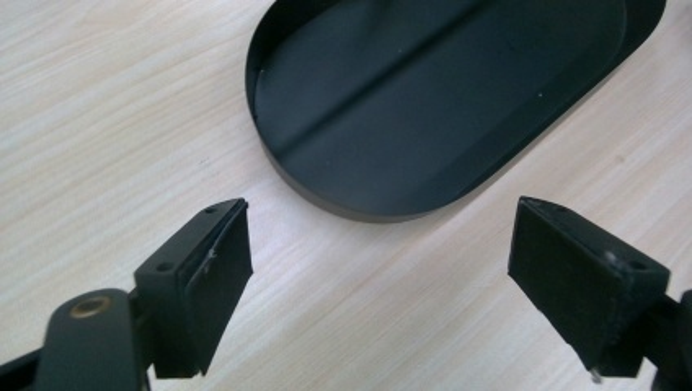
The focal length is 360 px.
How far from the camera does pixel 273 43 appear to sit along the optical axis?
0.714 feet

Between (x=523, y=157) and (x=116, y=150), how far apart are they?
0.792ft

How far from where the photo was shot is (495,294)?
199 mm

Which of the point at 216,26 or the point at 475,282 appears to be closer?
the point at 475,282

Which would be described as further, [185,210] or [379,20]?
[379,20]

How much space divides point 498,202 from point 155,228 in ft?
0.64

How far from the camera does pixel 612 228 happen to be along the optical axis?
217 millimetres

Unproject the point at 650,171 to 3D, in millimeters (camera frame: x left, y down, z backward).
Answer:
(-198, -16, -229)

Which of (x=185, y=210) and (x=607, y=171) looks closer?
(x=185, y=210)

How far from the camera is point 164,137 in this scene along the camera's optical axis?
202mm

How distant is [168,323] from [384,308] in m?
0.14

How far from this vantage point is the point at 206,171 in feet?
0.66

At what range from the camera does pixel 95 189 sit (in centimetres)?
19.2

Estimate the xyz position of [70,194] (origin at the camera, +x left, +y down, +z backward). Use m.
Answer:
(0.149, -0.001, -0.190)

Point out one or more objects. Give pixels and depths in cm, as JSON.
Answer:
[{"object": "black oval tray", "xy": [310, 175], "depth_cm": 20.6}]

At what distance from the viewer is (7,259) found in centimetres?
18.0

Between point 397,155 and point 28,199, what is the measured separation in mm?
204

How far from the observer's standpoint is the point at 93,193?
19.1cm
